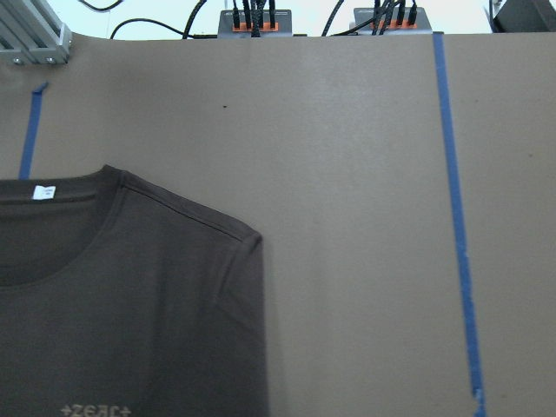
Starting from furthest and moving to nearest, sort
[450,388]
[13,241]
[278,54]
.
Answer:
[278,54]
[13,241]
[450,388]

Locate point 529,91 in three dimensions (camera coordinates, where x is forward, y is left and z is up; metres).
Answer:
(0.399, -0.249, 0.115)

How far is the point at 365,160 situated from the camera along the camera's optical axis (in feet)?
1.247

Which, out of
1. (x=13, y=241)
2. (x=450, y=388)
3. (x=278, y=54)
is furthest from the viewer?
(x=278, y=54)

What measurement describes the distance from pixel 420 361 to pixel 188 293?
0.662ft

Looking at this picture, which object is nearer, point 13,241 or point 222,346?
point 222,346

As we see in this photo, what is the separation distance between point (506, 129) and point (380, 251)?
0.176 m

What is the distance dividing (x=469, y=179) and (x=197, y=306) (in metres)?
0.273

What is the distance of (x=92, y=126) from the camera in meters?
0.390

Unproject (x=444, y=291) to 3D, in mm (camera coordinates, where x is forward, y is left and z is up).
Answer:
(347, -143, -73)

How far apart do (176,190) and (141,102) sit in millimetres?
100

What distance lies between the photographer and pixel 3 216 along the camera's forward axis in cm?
36.5

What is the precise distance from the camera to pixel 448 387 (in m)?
0.326

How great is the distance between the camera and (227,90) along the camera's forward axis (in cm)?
40.0

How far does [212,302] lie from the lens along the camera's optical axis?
1.131ft

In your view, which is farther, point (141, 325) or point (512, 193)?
point (512, 193)

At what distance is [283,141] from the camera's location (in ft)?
1.265

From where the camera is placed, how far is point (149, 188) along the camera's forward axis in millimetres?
372

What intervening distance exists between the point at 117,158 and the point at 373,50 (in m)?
0.276

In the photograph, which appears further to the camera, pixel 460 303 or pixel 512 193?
pixel 512 193

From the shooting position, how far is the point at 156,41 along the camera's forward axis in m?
0.416

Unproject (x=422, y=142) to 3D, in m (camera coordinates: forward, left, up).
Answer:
(0.385, -0.137, 0.062)

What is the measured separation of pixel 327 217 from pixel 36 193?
0.269 metres
